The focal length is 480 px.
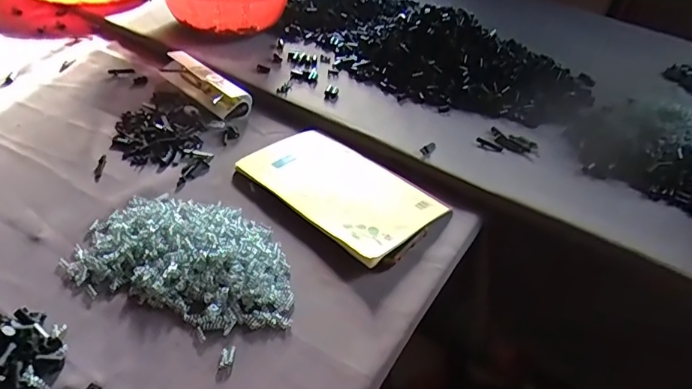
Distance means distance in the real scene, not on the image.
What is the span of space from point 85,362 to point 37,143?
32.4 cm

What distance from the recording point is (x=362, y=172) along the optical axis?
23.10 inches

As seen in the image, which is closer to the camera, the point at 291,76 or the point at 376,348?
the point at 376,348

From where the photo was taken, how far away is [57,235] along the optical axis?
45.1cm

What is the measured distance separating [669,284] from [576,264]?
8.6cm

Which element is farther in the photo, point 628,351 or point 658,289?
point 628,351

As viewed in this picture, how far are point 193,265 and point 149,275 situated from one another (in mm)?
36

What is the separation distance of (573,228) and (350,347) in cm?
28.5

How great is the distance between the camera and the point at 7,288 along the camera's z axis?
40.0 cm

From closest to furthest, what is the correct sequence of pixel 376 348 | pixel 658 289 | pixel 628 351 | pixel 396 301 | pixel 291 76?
pixel 376 348 < pixel 396 301 < pixel 658 289 < pixel 628 351 < pixel 291 76

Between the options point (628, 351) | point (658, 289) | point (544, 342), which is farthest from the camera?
point (544, 342)

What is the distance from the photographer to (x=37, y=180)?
0.508 m

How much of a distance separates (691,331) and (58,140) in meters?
0.739

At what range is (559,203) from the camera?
570 millimetres

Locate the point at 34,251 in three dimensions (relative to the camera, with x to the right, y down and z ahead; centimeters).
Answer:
(-27.9, 5.2, 43.3)

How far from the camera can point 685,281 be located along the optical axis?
47.9cm

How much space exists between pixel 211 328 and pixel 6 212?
0.819 feet

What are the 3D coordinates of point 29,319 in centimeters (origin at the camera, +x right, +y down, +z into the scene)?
(-24.3, 9.6, 37.1)

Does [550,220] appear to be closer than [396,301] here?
No

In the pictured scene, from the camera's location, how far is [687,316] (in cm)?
50.2

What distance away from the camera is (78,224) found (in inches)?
18.32

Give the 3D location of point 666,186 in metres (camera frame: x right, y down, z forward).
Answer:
(0.394, -0.010, 0.594)

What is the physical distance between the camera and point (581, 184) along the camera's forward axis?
0.603 m
